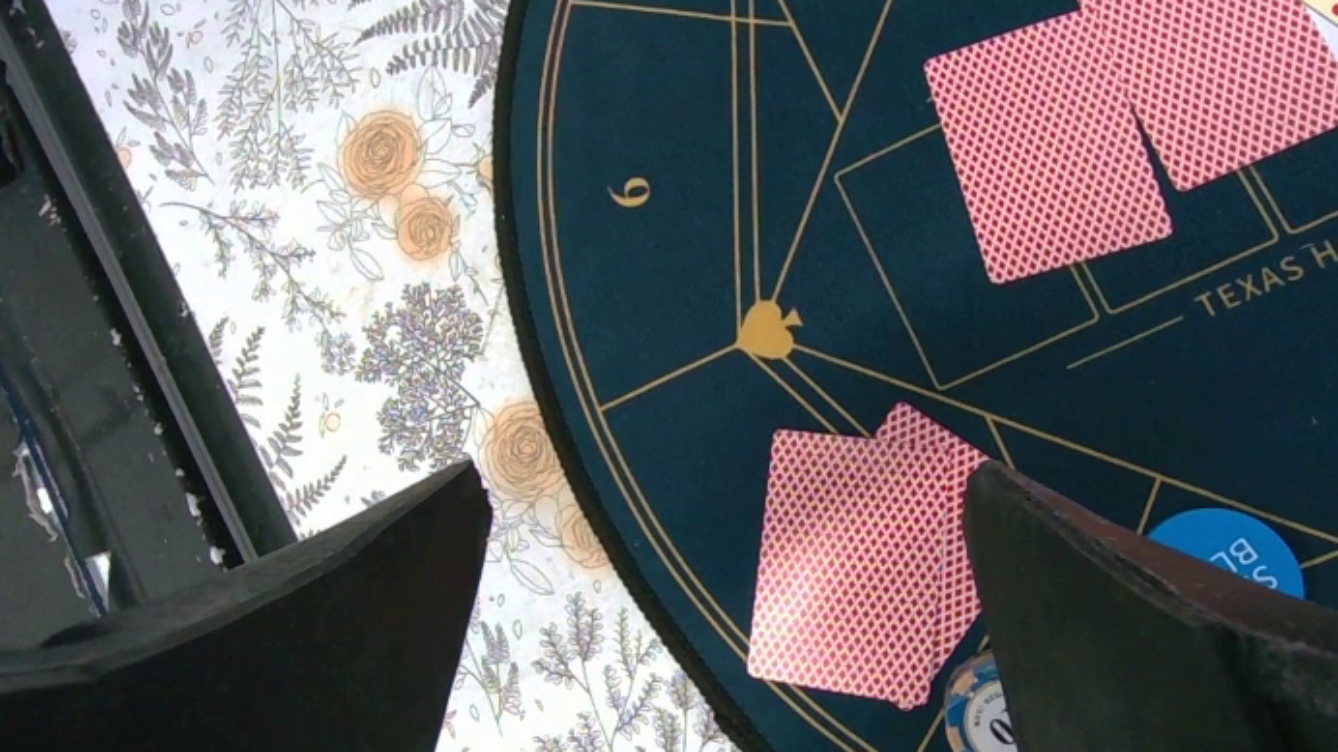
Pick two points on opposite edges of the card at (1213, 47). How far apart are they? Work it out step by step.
True size ~ 6.3 cm
Edge pixels: (1125, 94), (1298, 3)
Apparent size = sqrt((1298 - 1125)**2 + (94 - 3)**2) = 195 px
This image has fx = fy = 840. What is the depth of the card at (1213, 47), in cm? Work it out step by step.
Depth = focal length * true size / apparent size = 840 * 6.3 / 195 = 27.1 cm
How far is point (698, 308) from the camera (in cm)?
31.7
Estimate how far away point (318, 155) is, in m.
0.368
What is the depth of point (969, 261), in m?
0.298
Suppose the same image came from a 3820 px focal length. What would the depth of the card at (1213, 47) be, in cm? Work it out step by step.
Depth = focal length * true size / apparent size = 3820 * 6.3 / 195 = 123.4 cm
